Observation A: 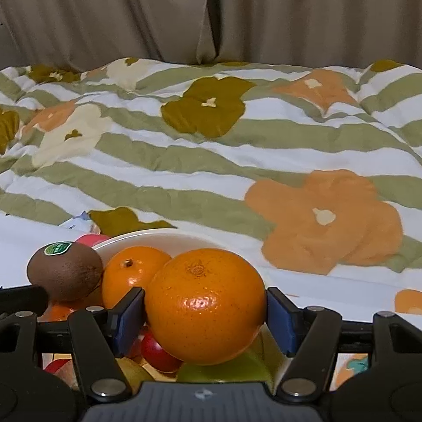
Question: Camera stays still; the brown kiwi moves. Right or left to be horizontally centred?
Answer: right

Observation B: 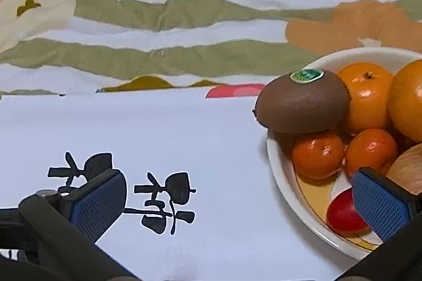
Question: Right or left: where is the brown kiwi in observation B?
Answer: right

